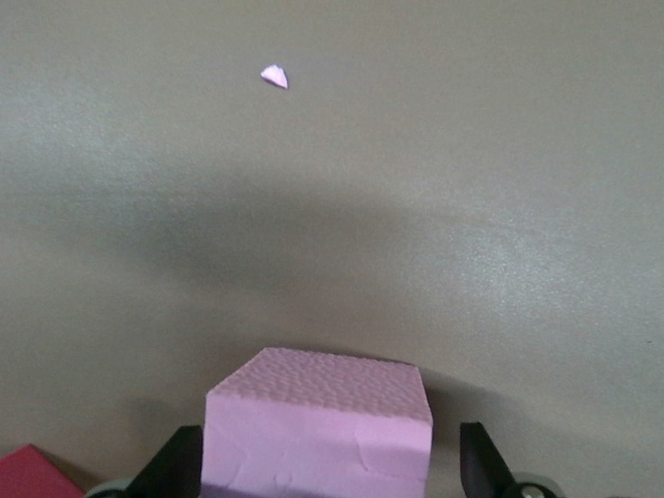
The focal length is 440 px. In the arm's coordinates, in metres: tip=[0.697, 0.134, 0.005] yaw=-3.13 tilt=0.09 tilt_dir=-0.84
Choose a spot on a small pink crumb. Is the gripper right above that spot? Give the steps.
Small pink crumb: pixel (275, 75)
Going straight down, the gripper lands at: (333, 429)
Gap right in the image ≈ -0.020 m
Gap up in the image ≈ 0.134 m
Image right, in the arm's axes = (cos(yaw), sin(yaw)) = (cos(-3.13), sin(-3.13)) = (-1.000, -0.012)
Image up, in the arm's axes = (-sin(yaw), cos(yaw)) = (0.012, -1.000)
Move = gap right × image right + gap up × image up = -0.020 × (-1.000, -0.012) + 0.134 × (0.012, -1.000) = (0.022, -0.134) m
New position = tip + move = (0.697, 0.134) + (0.022, -0.134) = (0.719, 0.000) m
Length of the move = √(0.022² + (-0.134)²) = 0.136 m
Lined up (within 0.02 m)? 0.136 ≥ 0.02, so no
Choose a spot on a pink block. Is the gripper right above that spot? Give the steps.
Pink block: pixel (320, 450)
Going straight down, the gripper lands at: (333, 429)
Gap right in the image ≈ 0.004 m
Gap up in the image ≈ 0.018 m (measured parallel to the ground, though from here the point appears below the landing spot)
Image right, in the arm's axes = (cos(yaw), sin(yaw)) = (cos(-3.13), sin(-3.13)) = (-1.000, -0.012)
Image up, in the arm's axes = (-sin(yaw), cos(yaw)) = (0.012, -1.000)
Move = gap right × image right + gap up × image up = 0.004 × (-1.000, -0.012) + 0.018 × (0.012, -1.000) = (-0.004, -0.018) m
New position = tip + move = (0.697, 0.134) + (-0.004, -0.018) = (0.693, 0.116) m
Length of the move = √((-0.004)² + (-0.018)²) = 0.018 m
Lined up (within 0.02 m)? 0.018 < 0.02, so yes
